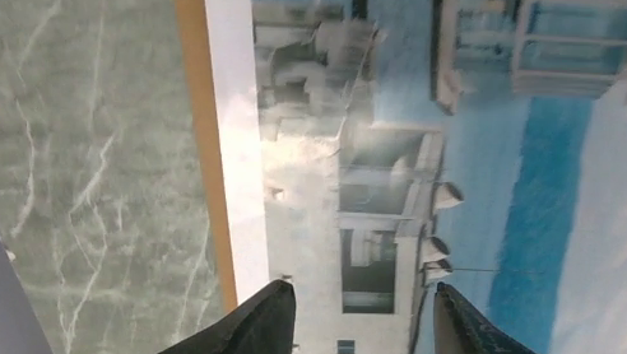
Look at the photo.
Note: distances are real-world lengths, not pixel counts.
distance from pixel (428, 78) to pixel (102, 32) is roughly 11.1cm
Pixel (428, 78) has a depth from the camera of 18.8cm.
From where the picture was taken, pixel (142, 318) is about 26.1cm away.
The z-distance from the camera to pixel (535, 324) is 23.3cm.
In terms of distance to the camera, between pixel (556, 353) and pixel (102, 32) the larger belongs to pixel (556, 353).
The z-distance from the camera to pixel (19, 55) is 20.6cm.
